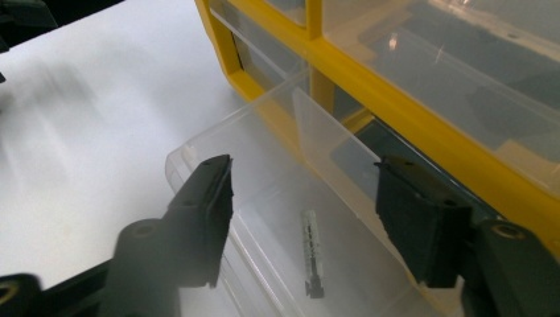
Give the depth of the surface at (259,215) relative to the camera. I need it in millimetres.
222 millimetres.

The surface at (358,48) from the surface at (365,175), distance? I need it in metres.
0.059 metres.

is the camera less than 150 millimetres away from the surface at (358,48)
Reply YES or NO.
YES.

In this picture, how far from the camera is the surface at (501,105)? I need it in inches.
3.3 inches.

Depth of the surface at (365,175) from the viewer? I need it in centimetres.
14.2 centimetres.

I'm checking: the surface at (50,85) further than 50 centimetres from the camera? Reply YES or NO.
NO.

